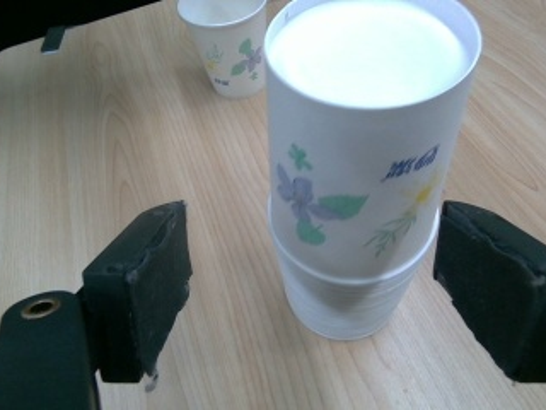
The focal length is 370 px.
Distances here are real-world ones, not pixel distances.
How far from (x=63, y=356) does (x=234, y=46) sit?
279 mm

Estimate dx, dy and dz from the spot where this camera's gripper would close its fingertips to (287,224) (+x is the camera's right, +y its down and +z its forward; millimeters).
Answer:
(-6, 1, 24)

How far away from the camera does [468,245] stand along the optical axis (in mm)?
83

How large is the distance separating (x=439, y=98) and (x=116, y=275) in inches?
3.02

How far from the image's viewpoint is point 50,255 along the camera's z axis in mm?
282

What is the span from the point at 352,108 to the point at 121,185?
267mm

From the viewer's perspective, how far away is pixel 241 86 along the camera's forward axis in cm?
33.0

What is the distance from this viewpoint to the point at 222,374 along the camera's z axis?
22.3cm

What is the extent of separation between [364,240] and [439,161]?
0.034m

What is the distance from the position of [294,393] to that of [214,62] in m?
0.255

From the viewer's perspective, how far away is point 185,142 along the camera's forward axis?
1.067ft

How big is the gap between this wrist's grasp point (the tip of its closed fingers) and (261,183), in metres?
0.184

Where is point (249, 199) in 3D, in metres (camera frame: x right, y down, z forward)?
(-0.018, -0.005, 0.287)

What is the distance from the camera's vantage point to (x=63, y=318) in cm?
6.3

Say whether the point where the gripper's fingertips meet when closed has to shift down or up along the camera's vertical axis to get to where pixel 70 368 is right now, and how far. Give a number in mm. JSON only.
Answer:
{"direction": "down", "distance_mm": 17}

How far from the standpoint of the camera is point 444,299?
0.230 meters

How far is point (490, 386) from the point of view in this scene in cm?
20.2

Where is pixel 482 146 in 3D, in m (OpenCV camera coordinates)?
(0.165, -0.047, 0.288)

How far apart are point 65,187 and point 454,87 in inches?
12.46

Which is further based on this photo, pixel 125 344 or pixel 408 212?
pixel 408 212

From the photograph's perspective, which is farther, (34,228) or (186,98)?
(186,98)

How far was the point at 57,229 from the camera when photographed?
29.3 cm

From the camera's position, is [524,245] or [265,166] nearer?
[524,245]

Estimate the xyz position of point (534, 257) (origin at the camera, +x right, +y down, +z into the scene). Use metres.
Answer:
(0.050, 0.010, 0.068)

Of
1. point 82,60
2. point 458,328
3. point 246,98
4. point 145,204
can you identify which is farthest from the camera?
point 82,60

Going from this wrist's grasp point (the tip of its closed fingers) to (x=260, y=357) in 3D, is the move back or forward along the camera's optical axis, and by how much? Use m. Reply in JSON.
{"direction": "forward", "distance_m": 0.113}

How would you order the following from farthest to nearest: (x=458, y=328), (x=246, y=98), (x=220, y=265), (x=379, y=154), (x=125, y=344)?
(x=246, y=98)
(x=220, y=265)
(x=458, y=328)
(x=379, y=154)
(x=125, y=344)
